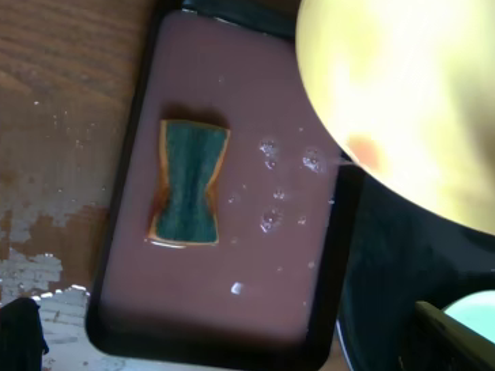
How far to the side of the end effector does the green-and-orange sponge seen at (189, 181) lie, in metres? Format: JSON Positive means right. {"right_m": -0.024}
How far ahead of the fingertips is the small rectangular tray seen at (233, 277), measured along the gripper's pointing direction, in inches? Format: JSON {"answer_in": 8.5}
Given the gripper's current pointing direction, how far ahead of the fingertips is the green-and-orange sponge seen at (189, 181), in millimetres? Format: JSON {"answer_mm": 222}
